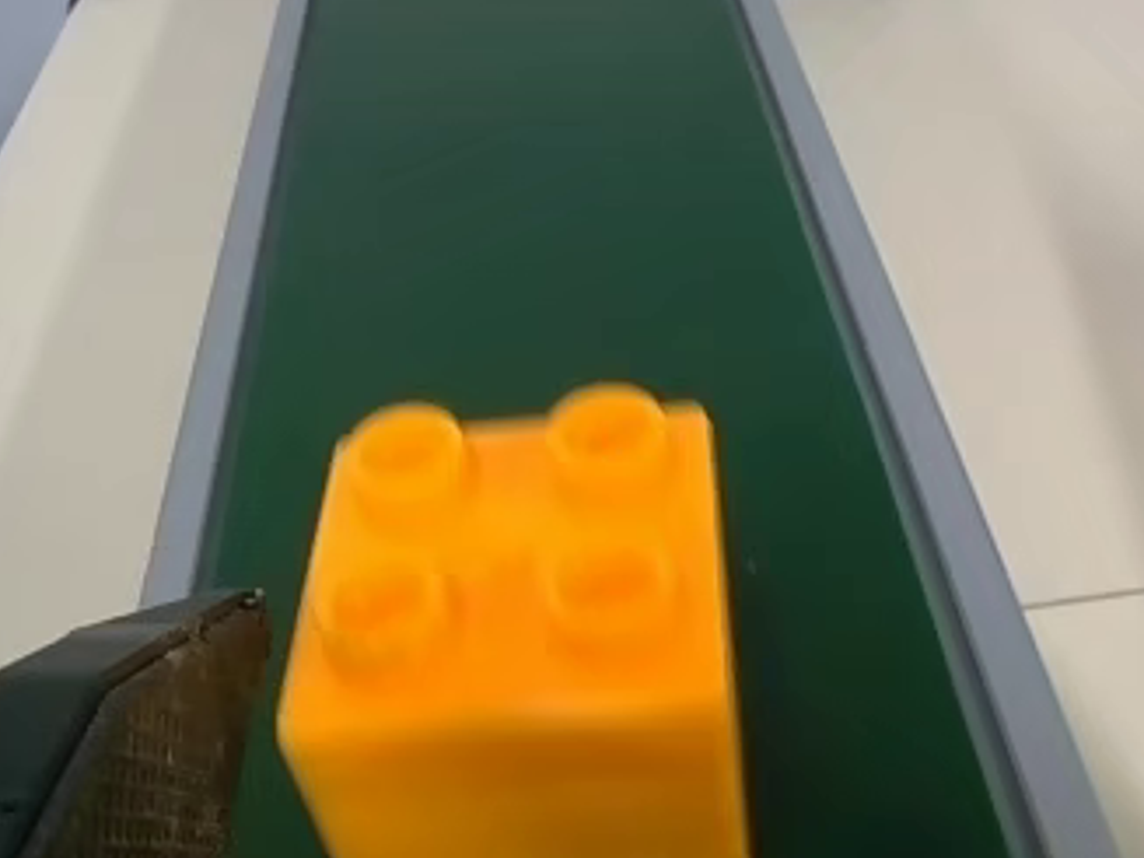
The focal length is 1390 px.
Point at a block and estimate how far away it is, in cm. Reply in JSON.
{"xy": [526, 691], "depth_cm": 8.9}
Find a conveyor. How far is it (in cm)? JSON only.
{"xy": [495, 96], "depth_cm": 21.7}
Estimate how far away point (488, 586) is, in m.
0.10
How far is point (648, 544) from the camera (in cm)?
9.6
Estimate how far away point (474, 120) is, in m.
0.21
